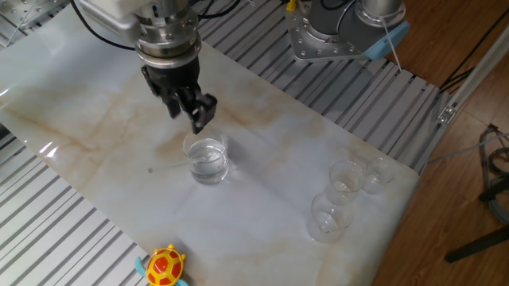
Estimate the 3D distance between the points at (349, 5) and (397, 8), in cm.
13.2
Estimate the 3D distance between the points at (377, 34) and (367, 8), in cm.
6.8
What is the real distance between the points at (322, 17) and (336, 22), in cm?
4.6
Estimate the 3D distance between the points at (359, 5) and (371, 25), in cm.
5.7
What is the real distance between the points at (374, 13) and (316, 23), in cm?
19.9
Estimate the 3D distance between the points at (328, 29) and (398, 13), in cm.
20.8
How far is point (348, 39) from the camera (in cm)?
92.4
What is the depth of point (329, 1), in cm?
90.7
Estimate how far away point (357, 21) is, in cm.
86.1
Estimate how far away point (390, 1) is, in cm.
77.3
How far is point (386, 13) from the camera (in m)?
0.80
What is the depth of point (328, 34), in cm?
99.1
